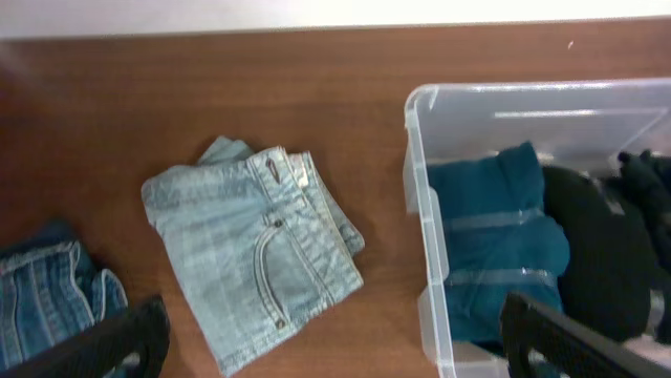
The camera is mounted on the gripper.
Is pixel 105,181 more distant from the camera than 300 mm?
yes
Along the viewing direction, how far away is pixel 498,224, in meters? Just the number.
0.342
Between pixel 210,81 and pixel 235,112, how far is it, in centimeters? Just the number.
7.2
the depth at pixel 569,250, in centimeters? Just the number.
34.5
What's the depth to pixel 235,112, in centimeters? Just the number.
48.6
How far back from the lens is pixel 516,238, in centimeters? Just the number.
33.8
